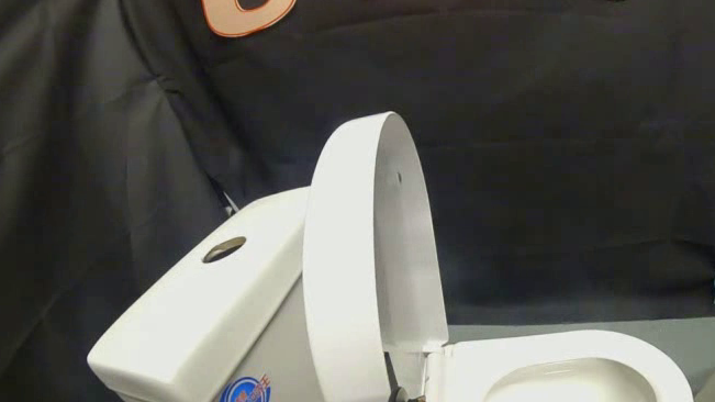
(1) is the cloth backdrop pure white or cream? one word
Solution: Black
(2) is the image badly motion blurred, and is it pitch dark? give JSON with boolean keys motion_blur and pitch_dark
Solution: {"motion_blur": false, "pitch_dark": false}
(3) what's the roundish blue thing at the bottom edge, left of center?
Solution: It's a blue sticker with some red on it.
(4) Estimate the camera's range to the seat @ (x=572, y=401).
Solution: 44.0 centimetres
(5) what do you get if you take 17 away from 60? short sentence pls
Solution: 60 minus 17 is 43.
